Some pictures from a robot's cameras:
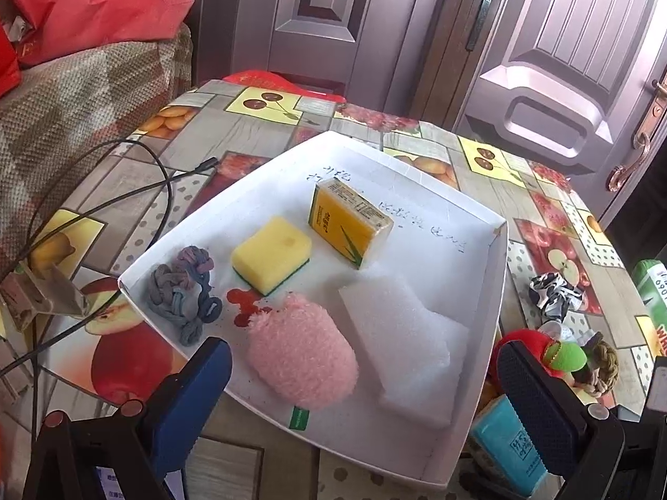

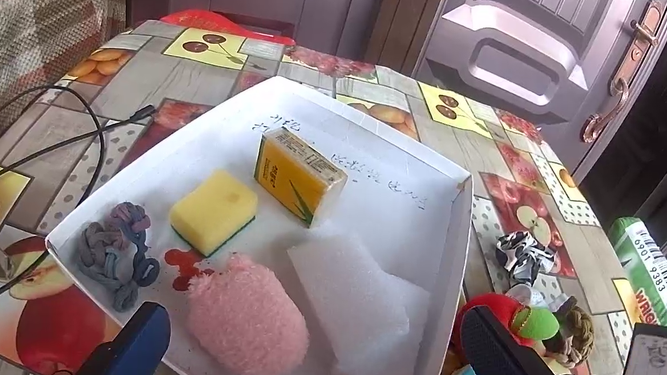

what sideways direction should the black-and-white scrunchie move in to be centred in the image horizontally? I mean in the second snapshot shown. Left
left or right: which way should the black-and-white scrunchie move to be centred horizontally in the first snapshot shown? Left
